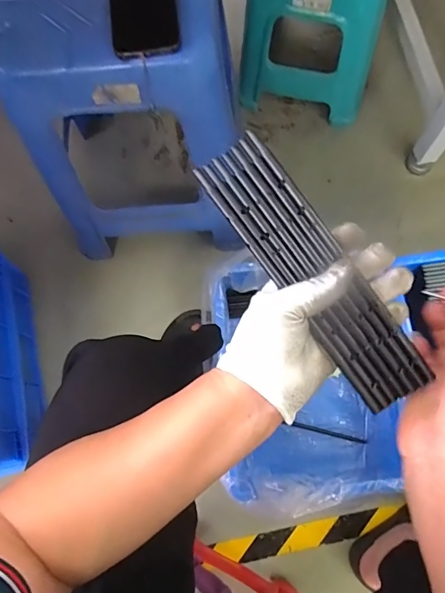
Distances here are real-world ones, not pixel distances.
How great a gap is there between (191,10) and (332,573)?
0.882 m

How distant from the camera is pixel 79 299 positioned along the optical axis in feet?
2.937

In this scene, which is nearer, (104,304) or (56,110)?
(56,110)

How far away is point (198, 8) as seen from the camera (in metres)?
0.513

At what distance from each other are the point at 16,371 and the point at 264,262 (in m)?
0.589

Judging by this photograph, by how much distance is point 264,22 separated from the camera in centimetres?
80.6

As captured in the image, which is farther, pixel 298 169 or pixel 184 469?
pixel 298 169

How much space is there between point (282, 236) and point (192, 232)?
56.2cm

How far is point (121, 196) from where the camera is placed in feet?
3.353

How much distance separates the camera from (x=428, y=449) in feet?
0.873

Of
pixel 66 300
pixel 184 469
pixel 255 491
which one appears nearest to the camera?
pixel 184 469

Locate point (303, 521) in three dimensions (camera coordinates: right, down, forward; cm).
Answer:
(14.7, 41.4, 71.7)

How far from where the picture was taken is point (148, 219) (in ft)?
2.722

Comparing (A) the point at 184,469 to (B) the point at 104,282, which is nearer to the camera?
(A) the point at 184,469

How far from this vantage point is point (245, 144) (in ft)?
1.029

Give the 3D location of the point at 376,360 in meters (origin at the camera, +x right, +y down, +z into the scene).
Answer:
(0.116, 0.049, 0.307)

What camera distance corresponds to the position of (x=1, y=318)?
714mm

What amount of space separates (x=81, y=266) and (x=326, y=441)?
61.0cm

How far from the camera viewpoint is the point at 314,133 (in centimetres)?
96.7

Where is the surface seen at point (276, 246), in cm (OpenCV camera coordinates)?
(4.0, -3.6, 31.2)

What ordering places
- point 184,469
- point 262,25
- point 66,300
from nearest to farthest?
point 184,469 → point 262,25 → point 66,300

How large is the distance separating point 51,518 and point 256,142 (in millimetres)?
299

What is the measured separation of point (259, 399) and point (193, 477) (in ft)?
0.235
